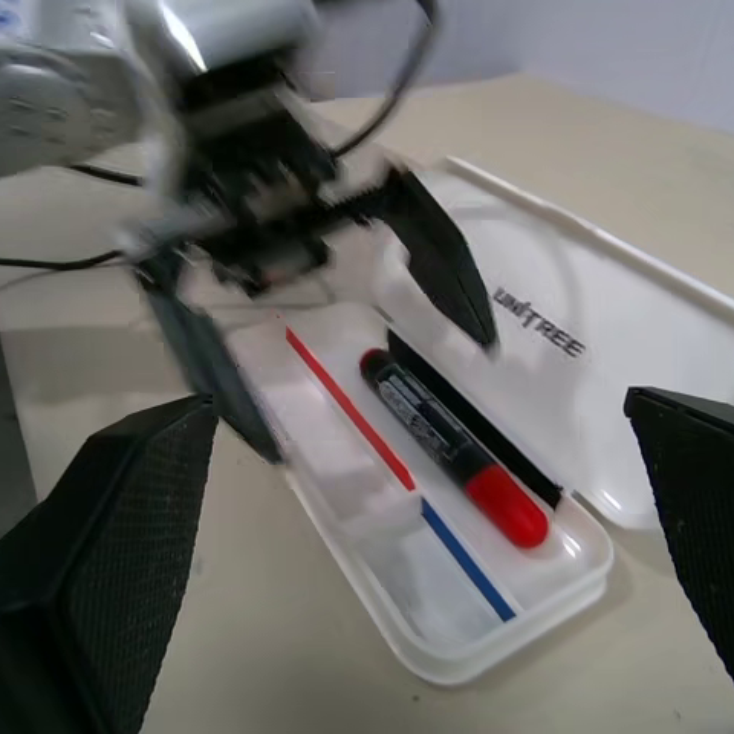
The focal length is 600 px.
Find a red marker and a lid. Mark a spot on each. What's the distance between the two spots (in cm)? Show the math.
Red marker: pixel (436, 428), depth ≈ 27.2 cm
Lid: pixel (595, 320), depth ≈ 25.5 cm
Offset in the image plane ≈ 8.1 cm
Depth offset = 27.2 − 25.5 = 1.7 cm
Straight-line distance = √(offset in the image plane² + depth offset²) = √(8.1² + 1.7²) = 8.3 cm
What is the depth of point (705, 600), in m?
0.078
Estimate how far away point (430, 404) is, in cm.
28.6
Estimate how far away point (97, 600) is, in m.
0.060
